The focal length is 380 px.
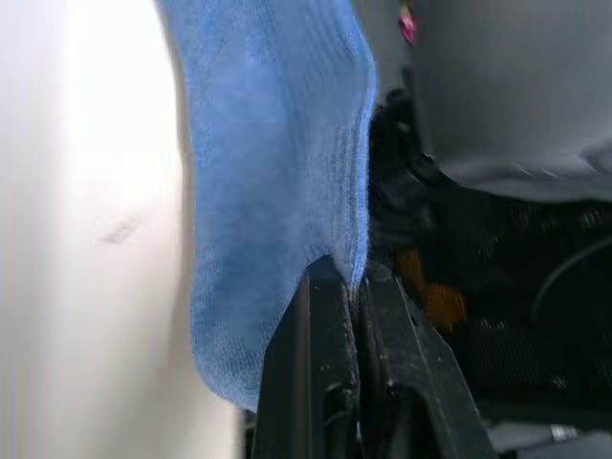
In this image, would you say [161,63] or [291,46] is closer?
[291,46]

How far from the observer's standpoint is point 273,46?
4.89 inches

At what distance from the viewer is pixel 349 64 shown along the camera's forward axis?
0.10m

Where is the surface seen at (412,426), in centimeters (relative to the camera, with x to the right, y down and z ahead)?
(1.7, 3.1, 5.8)

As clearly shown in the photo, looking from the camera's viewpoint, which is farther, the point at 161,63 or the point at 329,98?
the point at 161,63

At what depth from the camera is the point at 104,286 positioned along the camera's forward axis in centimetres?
12.7

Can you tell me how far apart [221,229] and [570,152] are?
0.15 metres

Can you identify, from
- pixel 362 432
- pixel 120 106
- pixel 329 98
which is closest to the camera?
pixel 362 432

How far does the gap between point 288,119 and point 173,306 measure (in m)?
0.08

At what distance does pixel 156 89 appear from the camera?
0.16 m

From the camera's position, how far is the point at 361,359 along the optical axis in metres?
0.07

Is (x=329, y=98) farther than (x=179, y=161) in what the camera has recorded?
No

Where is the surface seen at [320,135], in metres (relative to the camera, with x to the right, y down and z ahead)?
(0.004, -0.026, 0.104)

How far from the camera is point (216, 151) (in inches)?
5.31

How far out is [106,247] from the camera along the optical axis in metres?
0.13

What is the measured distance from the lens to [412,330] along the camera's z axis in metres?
0.07

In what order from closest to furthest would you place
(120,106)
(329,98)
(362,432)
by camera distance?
(362,432), (329,98), (120,106)

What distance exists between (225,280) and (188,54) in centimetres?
9.9

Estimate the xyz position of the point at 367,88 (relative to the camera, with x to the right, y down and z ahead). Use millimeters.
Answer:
(15, -34, 92)

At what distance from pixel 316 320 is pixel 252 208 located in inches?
2.47

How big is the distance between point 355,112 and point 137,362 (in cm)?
10.4

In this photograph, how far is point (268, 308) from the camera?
10.9cm

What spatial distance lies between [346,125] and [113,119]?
0.10 meters
